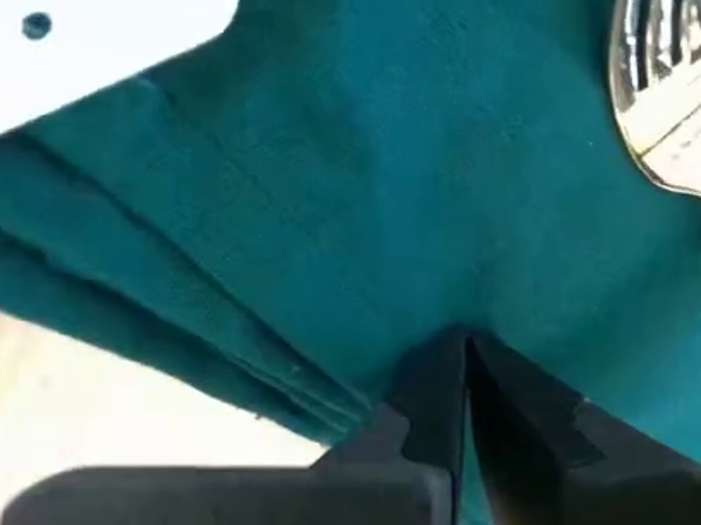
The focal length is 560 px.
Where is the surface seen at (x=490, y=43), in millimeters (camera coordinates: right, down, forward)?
(25, -39, 98)

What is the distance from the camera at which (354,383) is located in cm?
10.7

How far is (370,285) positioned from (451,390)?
1.31 inches

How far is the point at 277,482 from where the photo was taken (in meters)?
0.035

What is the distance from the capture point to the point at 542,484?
61mm

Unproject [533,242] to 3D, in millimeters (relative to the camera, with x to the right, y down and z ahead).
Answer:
(37, -4, 108)

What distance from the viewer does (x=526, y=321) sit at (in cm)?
11.1

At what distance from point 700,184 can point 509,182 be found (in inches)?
1.75

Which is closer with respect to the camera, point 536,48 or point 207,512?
point 207,512

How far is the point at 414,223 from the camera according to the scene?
0.104m

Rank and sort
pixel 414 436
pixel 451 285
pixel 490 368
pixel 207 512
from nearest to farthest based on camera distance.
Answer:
pixel 207 512 < pixel 414 436 < pixel 490 368 < pixel 451 285

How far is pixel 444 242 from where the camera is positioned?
4.16 inches

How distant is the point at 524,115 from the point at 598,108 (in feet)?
0.053

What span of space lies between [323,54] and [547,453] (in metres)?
0.070

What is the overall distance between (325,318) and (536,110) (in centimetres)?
5.6

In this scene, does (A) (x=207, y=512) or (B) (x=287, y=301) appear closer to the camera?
(A) (x=207, y=512)

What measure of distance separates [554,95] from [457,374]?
0.057 metres

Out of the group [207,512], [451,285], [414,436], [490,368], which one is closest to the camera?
[207,512]

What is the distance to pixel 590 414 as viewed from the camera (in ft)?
0.221

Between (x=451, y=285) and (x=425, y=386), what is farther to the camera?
(x=451, y=285)

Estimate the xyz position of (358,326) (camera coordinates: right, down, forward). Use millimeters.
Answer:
(2, 12, 106)

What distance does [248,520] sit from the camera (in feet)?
0.117

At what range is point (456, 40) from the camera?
0.096 metres
